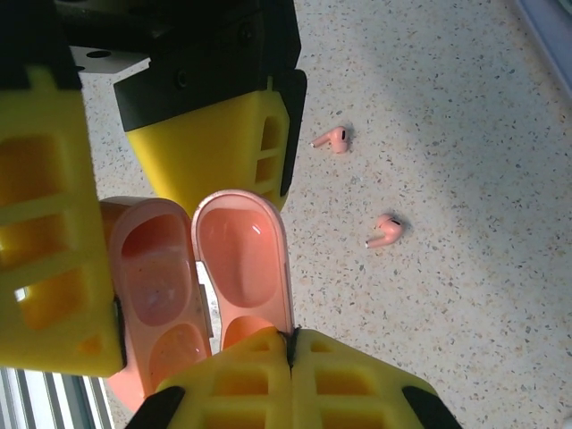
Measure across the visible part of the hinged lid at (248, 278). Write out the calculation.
Actual span ≈ 3.4 cm
Endpoints: (227, 190), (260, 327)
Span in pixels = √((260 − 227)² + (327 − 190)²) = 141 px
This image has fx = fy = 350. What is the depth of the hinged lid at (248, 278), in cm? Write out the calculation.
Distance from the camera = focal length × actual span / span in pixels = 350 × 3.4 / 141 = 8.4 cm
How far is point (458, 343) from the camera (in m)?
0.256
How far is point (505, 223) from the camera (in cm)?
26.3
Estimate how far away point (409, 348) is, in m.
0.262
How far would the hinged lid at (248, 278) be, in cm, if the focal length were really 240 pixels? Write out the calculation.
Distance from the camera = focal length × actual span / span in pixels = 240 × 3.4 / 141 = 5.8 cm
